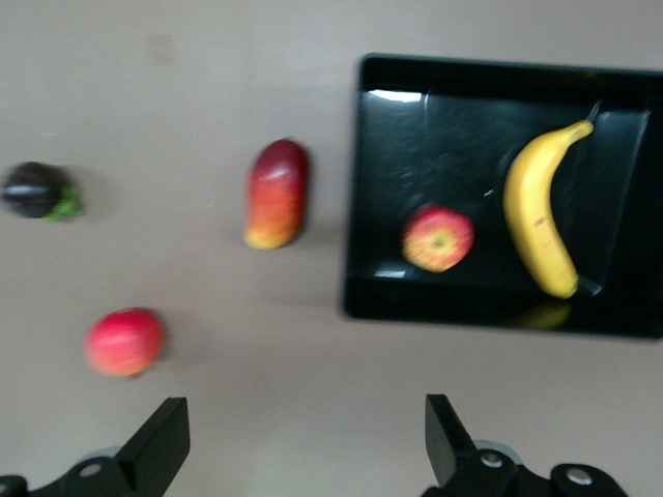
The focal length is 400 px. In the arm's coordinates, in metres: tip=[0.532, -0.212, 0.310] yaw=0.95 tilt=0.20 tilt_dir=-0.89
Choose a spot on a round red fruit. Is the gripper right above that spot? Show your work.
Round red fruit: at (125, 342)
Where the gripper would land: (340, 230)
Gap right in the picture ≈ -0.246 m
Gap up in the picture ≈ -0.117 m
Picture right, in the arm's axes = (cos(yaw), sin(yaw)) = (cos(0.95), sin(0.95)) = (0.582, 0.813)
Picture up, in the arm's axes = (-sin(yaw), cos(yaw)) = (-0.813, 0.582)
Move = gap right × picture right + gap up × picture up = -0.246 × (0.582, 0.813) + (-0.117) × (-0.813, 0.582) = (-0.048, -0.268) m
Target = tip + move = (0.532, -0.212) + (-0.048, -0.268) = (0.484, -0.480) m
Length of the move = √((-0.048)² + (-0.268)²) = 0.272 m
Lined up (within 0.02 m)? 0.272 ≥ 0.02, so no
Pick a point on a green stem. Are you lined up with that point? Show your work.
Green stem: at (67, 203)
Where the gripper would land: (340, 230)
Gap right in the picture ≈ -0.312 m
Gap up in the picture ≈ 0.037 m
Picture right, in the arm's axes = (cos(yaw), sin(yaw)) = (cos(0.95), sin(0.95)) = (0.582, 0.813)
Picture up, in the arm's axes = (-sin(yaw), cos(yaw)) = (-0.813, 0.582)
Move = gap right × picture right + gap up × picture up = -0.312 × (0.582, 0.813) + 0.037 × (-0.813, 0.582) = (-0.212, -0.232) m
Target = tip + move = (0.532, -0.212) + (-0.212, -0.232) = (0.320, -0.444) m
Length of the move = √((-0.212)² + (-0.232)²) = 0.314 m
Lined up (within 0.02 m)? 0.314 ≥ 0.02, so no
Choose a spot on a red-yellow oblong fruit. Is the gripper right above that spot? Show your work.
Red-yellow oblong fruit: at (278, 194)
Where the gripper would land: (340, 230)
Gap right in the picture ≈ -0.060 m
Gap up in the picture ≈ 0.050 m
Picture right, in the arm's axes = (cos(yaw), sin(yaw)) = (cos(0.95), sin(0.95)) = (0.582, 0.813)
Picture up, in the arm's axes = (-sin(yaw), cos(yaw)) = (-0.813, 0.582)
Move = gap right × picture right + gap up × picture up = -0.060 × (0.582, 0.813) + 0.050 × (-0.813, 0.582) = (-0.076, -0.020) m
Target = tip + move = (0.532, -0.212) + (-0.076, -0.020) = (0.456, -0.232) m
Length of the move = √((-0.076)² + (-0.020)²) = 0.079 m
Lined up (within 0.02 m)? 0.079 ≥ 0.02, so no
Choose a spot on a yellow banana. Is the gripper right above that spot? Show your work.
Yellow banana: at (539, 206)
Where the gripper would land: (340, 230)
Gap right in the picture ≈ 0.210 m
Gap up in the picture ≈ 0.033 m
Picture right, in the arm's axes = (cos(yaw), sin(yaw)) = (cos(0.95), sin(0.95)) = (0.582, 0.813)
Picture up, in the arm's axes = (-sin(yaw), cos(yaw)) = (-0.813, 0.582)
Move = gap right × picture right + gap up × picture up = 0.210 × (0.582, 0.813) + 0.033 × (-0.813, 0.582) = (0.095, 0.190) m
Target = tip + move = (0.532, -0.212) + (0.095, 0.190) = (0.627, -0.022) m
Length of the move = √(0.095² + 0.190²) = 0.212 m
Lined up (within 0.02 m)? 0.212 ≥ 0.02, so no
